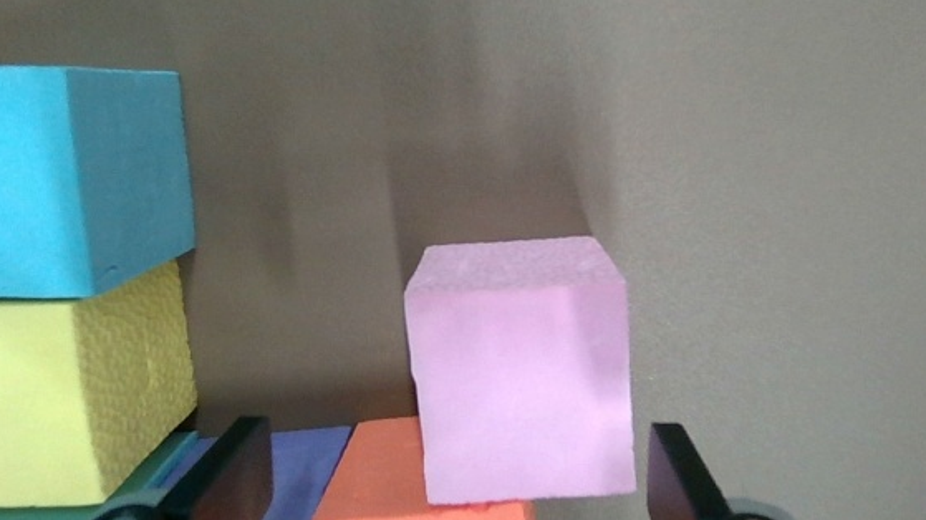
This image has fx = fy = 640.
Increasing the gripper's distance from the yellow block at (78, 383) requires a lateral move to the right.
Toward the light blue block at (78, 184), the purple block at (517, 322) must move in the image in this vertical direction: up.
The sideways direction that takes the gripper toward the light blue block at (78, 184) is left.
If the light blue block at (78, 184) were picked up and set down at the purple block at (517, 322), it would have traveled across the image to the right.
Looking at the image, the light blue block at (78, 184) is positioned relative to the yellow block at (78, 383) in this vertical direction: up.
